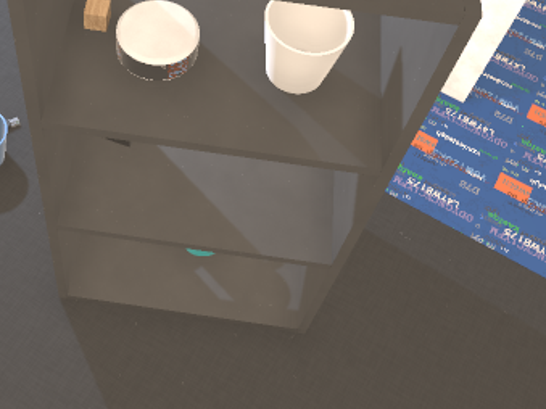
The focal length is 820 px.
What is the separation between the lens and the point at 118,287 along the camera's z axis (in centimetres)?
119.2

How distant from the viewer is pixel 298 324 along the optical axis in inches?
47.33

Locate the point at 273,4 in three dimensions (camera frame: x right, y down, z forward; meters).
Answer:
(0.001, -0.195, 0.787)

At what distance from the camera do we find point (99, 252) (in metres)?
1.212

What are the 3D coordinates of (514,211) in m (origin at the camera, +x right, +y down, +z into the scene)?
(0.666, 0.016, 2.380)

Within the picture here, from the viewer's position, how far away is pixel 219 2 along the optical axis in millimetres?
879

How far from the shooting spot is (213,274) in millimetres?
1225

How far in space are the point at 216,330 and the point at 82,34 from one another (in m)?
0.528

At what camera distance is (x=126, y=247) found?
1.223 meters

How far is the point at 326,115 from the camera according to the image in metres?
0.829

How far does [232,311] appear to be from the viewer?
1.204m

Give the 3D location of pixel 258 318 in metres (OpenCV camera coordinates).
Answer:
(-0.022, 0.163, 1.206)

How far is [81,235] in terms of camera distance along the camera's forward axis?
1.219 metres
